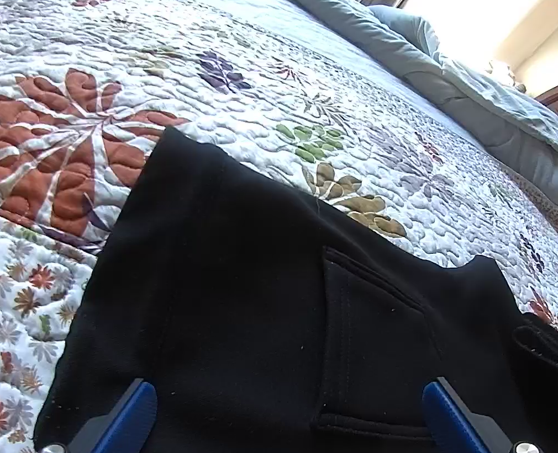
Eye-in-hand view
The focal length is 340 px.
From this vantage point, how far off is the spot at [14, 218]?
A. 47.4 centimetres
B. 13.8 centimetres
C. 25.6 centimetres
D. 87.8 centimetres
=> B. 13.8 centimetres
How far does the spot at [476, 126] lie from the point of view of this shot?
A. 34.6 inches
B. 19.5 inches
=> A. 34.6 inches
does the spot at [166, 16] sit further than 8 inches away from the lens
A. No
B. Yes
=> B. Yes
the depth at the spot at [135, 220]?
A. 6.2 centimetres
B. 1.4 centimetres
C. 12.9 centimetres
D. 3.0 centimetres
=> C. 12.9 centimetres
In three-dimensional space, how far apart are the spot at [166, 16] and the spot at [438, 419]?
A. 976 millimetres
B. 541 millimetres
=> B. 541 millimetres
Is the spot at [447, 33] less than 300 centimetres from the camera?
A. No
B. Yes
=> B. Yes
